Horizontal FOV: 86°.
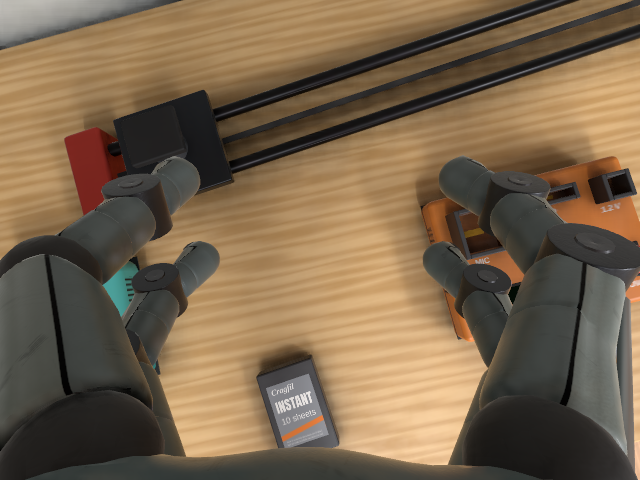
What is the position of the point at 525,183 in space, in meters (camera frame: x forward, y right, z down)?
(0.099, 0.060, -0.016)

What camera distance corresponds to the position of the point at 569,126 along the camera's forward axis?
0.372 metres

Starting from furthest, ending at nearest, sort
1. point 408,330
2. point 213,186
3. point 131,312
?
point 408,330 → point 213,186 → point 131,312

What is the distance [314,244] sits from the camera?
14.70 inches

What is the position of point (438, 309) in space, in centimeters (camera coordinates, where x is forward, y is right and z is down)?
(36.1, 12.6, 7.4)

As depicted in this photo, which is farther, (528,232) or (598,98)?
(598,98)

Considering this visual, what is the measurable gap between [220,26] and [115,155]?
0.194 metres

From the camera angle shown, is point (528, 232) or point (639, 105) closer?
point (528, 232)

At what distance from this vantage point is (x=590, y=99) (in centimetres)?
37.3

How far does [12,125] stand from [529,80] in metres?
0.598

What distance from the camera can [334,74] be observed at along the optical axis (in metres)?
0.355

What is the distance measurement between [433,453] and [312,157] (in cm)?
33.8

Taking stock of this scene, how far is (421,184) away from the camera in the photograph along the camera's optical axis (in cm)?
37.4

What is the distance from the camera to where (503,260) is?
324mm

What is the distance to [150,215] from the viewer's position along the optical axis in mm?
98

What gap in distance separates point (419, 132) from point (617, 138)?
21.2 centimetres

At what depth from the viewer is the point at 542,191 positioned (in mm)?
95

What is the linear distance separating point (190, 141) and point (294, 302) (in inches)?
7.78

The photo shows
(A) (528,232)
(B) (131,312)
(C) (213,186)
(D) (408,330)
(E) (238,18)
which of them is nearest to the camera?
(A) (528,232)

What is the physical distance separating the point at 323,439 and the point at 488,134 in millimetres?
366

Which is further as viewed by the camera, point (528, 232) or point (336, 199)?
point (336, 199)

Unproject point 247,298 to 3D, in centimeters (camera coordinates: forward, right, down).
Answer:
(37.2, -7.9, 6.4)

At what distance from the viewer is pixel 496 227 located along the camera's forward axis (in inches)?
3.82
